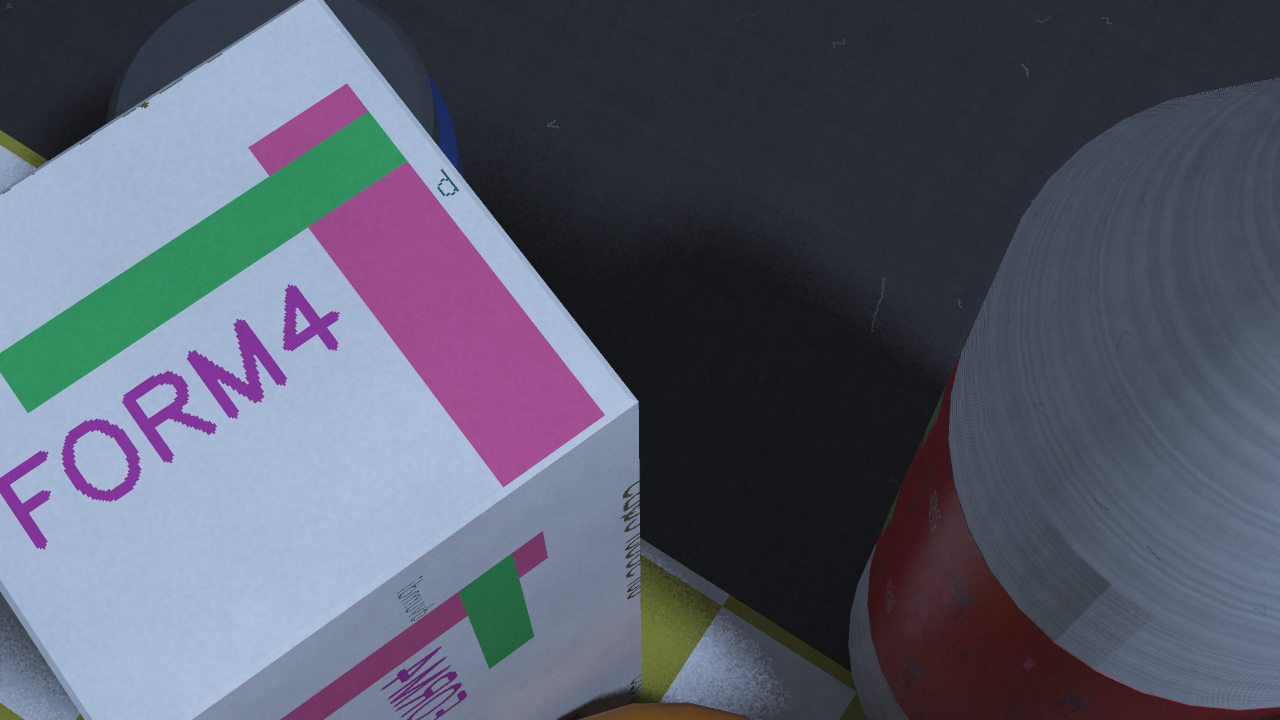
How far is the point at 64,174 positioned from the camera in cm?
24.6

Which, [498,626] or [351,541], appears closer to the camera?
[351,541]

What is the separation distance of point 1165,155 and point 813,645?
0.215 m

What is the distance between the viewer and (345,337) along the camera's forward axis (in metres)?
0.239

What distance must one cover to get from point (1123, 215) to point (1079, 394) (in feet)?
0.070

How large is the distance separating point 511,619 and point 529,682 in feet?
0.165

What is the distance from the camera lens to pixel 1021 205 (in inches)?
18.23

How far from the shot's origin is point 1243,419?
21.8 cm

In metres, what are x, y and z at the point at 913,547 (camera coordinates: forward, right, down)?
(0.328, 0.044, 0.030)

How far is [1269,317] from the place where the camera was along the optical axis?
0.688 ft

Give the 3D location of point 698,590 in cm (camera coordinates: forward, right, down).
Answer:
(43.4, 1.3, 4.9)

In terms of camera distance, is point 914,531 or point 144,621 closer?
point 144,621

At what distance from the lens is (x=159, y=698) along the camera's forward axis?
22.5 centimetres

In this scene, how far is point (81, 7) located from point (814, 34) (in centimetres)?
17.4

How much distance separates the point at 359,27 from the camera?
0.351m

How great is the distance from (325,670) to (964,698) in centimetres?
13.3

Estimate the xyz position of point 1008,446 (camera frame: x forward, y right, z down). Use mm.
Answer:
(250, 46, 11)

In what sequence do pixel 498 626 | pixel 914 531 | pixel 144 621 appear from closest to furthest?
pixel 144 621, pixel 498 626, pixel 914 531

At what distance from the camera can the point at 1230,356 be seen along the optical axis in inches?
8.49

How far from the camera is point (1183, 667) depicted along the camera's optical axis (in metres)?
0.258

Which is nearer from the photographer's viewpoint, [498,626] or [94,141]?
[94,141]

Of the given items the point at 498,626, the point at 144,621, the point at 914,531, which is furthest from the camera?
the point at 914,531

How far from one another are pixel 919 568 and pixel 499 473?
0.112 metres
